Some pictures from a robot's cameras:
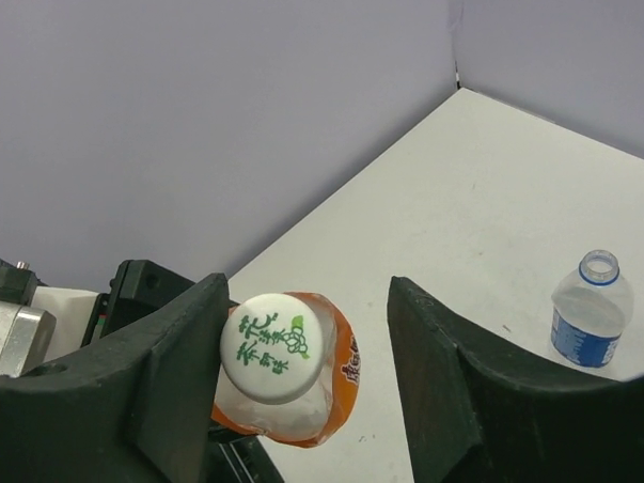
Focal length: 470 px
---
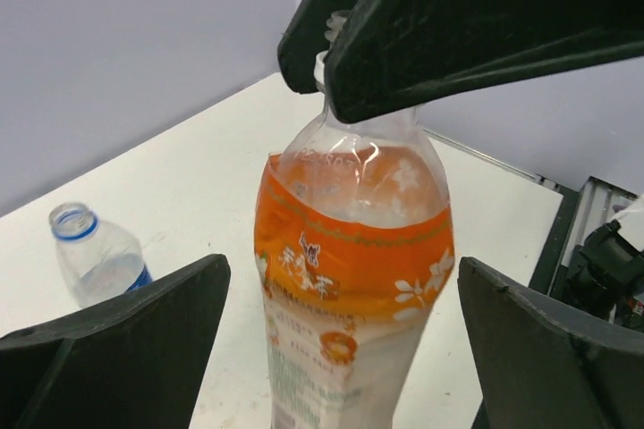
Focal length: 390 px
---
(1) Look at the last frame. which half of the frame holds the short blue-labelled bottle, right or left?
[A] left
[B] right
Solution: A
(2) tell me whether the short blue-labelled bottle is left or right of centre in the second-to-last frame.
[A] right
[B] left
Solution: A
